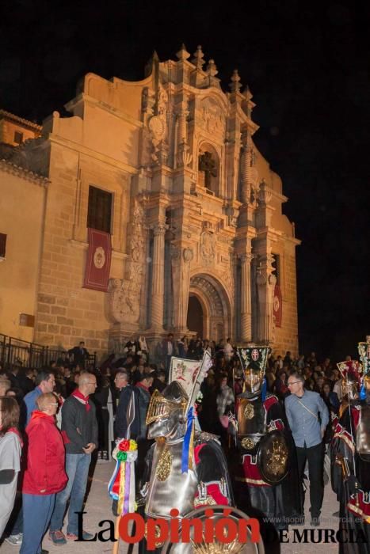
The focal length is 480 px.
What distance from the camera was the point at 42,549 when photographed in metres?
4.84

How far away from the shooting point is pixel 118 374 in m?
7.49

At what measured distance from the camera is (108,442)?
33.6 feet

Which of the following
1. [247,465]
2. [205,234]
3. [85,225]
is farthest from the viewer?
[205,234]

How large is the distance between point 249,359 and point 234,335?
57.8 feet

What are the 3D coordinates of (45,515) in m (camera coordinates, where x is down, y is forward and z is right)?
(2.17, 4.37, -1.27)

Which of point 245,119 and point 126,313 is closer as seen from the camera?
point 126,313

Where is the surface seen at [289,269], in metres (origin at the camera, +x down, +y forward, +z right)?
(-0.43, 27.78, 6.04)

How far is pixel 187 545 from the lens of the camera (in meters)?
3.02

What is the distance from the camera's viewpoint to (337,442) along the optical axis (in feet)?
14.7

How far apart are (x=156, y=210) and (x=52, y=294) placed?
5922 mm

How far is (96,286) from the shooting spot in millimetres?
18859

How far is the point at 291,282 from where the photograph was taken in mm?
27625

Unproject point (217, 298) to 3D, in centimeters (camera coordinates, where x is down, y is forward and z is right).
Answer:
(109, 2406, 162)

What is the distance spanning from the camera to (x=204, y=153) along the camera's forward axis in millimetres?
24484

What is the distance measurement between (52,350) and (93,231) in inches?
201

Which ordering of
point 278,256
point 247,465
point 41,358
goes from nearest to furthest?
1. point 247,465
2. point 41,358
3. point 278,256

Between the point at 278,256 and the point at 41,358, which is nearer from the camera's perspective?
the point at 41,358

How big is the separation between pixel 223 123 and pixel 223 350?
1290cm

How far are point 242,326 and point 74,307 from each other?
8.68 meters

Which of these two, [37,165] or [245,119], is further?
[245,119]

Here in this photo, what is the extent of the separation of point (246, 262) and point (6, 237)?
1172 cm

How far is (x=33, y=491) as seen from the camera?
169 inches
